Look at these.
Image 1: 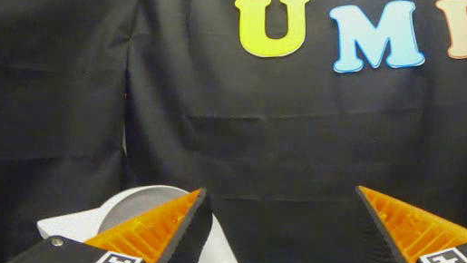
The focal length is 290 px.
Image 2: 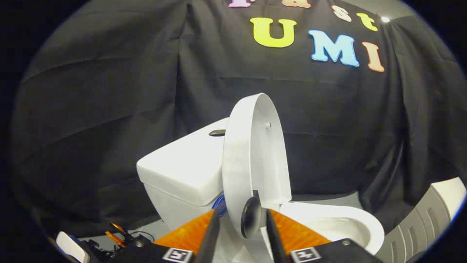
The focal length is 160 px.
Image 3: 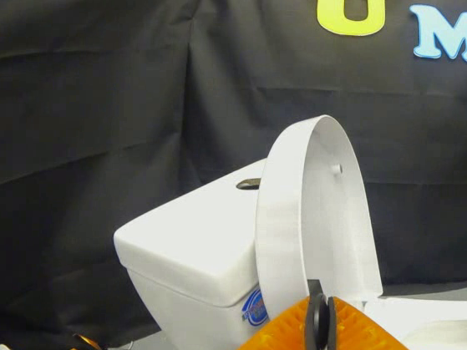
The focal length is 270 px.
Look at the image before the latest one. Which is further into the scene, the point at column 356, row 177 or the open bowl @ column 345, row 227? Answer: point at column 356, row 177
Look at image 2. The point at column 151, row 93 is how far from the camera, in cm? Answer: 85.9
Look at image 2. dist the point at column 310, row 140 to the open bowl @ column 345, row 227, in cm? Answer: 75.5
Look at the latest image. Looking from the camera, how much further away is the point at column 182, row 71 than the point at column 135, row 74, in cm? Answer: 15.6
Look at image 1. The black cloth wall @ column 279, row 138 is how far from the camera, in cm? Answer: 115.5
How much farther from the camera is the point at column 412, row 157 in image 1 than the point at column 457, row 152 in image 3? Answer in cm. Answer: 20.4
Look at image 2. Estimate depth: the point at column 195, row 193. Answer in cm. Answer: 16.5
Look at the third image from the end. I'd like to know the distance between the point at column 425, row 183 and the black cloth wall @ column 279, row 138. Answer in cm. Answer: 64.3
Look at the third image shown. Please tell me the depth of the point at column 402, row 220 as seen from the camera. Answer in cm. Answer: 96.3
